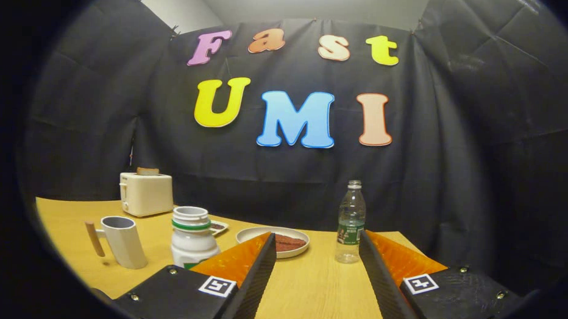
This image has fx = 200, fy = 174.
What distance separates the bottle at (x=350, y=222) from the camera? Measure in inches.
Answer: The camera is 15.9 inches from the bottle at (x=350, y=222).
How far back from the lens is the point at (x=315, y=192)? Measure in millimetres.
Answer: Maybe 896 millimetres.
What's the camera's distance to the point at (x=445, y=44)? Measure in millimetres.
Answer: Roughly 600 millimetres from the viewpoint.
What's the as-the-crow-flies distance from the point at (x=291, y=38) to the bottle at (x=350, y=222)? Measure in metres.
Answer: About 1.150 metres apart.
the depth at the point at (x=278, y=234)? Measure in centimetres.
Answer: 58.3 centimetres.
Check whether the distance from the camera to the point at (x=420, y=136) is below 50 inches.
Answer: yes
